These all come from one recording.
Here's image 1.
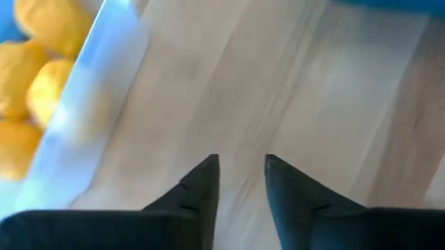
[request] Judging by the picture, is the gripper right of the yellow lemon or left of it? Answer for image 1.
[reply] right
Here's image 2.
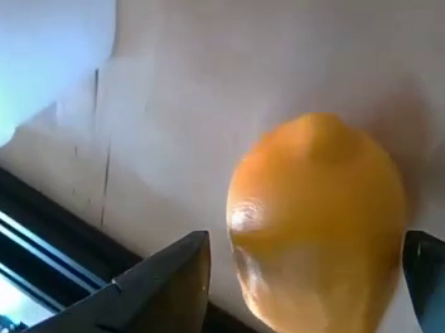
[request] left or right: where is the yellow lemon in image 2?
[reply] right
